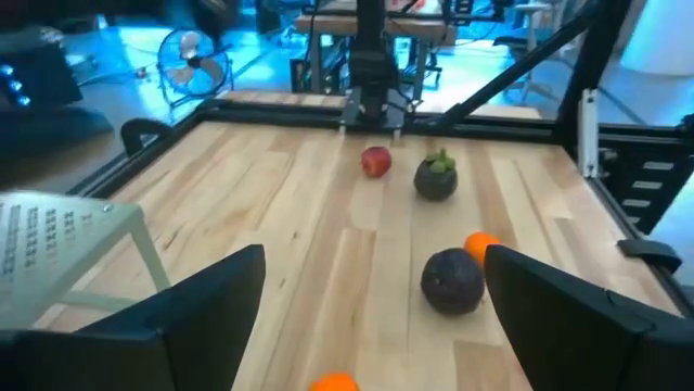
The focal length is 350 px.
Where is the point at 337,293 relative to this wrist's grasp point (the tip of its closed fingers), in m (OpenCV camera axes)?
(-0.022, 0.082, 0.265)

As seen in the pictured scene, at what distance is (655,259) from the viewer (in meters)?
0.410

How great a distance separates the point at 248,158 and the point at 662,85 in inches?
162.61

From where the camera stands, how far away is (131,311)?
0.064 m

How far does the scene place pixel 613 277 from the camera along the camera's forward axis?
0.390 metres

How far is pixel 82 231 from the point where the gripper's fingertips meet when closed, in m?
0.245

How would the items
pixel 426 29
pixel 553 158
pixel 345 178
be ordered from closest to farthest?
1. pixel 345 178
2. pixel 553 158
3. pixel 426 29

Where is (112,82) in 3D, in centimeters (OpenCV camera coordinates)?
(-249.3, -123.0, 365.5)

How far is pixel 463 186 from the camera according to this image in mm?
543

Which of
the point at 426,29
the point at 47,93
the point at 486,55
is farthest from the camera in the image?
the point at 486,55

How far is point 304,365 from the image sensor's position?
0.309 meters

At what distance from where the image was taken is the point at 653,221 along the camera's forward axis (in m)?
0.686

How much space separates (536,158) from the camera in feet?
2.010

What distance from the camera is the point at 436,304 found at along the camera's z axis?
0.342m

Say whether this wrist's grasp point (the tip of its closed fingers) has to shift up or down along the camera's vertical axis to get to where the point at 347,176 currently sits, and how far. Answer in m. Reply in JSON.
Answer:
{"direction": "up", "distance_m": 0.055}

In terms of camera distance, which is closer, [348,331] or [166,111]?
[348,331]

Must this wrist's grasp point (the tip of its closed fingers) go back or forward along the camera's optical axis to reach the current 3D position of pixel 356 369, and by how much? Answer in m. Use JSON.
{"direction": "forward", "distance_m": 0.197}

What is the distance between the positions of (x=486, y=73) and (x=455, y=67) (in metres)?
0.316

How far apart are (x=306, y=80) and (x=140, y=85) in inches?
87.66

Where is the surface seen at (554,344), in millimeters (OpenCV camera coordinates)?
(45, 32, 77)

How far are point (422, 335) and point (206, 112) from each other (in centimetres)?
63.9

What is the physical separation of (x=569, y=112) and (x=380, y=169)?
366 mm

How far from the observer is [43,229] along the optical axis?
9.87 inches

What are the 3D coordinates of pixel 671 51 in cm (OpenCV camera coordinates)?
(286.9, -131.1, 309.8)

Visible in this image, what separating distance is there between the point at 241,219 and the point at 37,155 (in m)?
2.753

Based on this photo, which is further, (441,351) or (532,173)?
(532,173)

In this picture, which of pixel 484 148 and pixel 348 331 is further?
pixel 484 148
